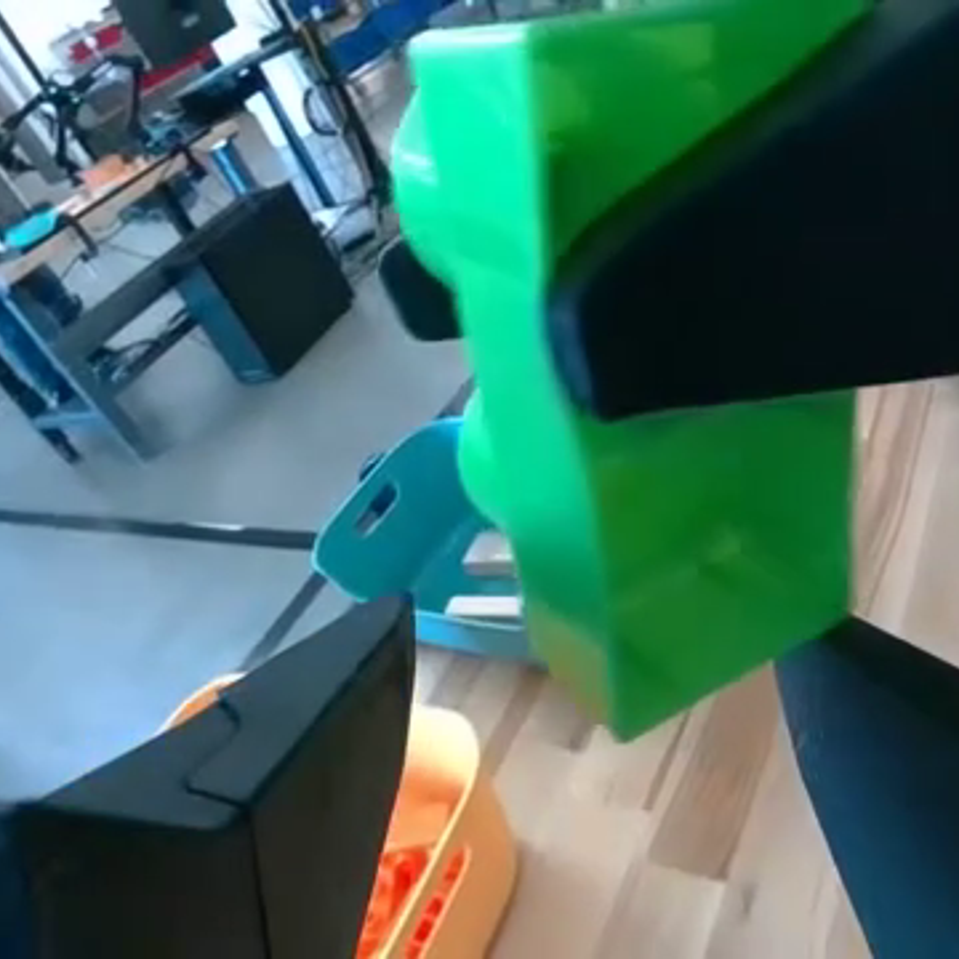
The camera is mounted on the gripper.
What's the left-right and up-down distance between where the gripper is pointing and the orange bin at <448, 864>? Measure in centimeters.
Jog 4.4 centimeters to the left and 20.1 centimeters down.
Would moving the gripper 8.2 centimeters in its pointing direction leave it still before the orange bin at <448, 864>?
yes
